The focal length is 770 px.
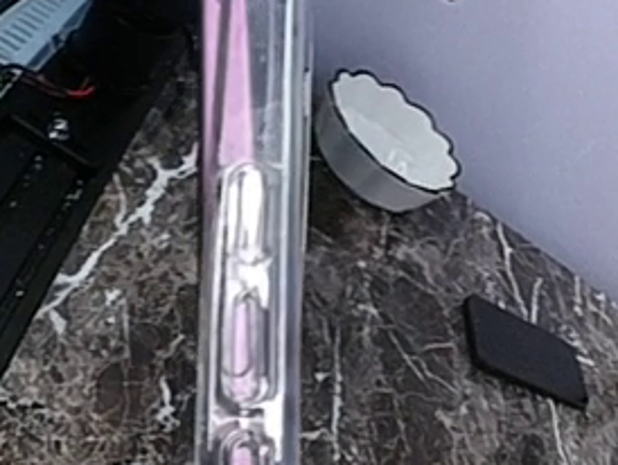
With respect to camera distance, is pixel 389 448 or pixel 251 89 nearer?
pixel 251 89

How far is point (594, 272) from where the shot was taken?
0.872 meters

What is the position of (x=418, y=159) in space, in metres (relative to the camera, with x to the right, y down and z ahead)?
(0.100, -0.066, 0.698)

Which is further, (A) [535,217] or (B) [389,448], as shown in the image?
(A) [535,217]

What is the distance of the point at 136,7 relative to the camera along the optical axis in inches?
17.56

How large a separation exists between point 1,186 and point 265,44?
0.361 metres

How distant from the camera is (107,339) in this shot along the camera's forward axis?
15.76 inches

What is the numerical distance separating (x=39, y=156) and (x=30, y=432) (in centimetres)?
18.4

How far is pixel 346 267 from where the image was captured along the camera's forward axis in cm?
56.7

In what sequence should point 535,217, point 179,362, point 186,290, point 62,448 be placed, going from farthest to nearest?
point 535,217
point 186,290
point 179,362
point 62,448

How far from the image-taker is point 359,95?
68.7 cm

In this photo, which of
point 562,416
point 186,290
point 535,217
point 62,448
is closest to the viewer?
point 62,448

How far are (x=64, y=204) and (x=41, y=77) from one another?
98mm

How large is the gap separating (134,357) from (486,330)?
0.313 metres

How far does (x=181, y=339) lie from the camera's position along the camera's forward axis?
1.420 feet

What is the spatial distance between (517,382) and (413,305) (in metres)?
0.111

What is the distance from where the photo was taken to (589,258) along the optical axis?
0.861 metres

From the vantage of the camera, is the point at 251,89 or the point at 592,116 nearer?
the point at 251,89

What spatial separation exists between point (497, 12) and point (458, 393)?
36.0 cm

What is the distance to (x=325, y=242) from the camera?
571 mm

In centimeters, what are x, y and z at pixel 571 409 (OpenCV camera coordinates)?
(22.9, 15.4, 63.6)

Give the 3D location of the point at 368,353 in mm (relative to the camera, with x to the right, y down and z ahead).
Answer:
(41, 82, 522)

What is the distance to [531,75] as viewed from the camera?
2.404 ft
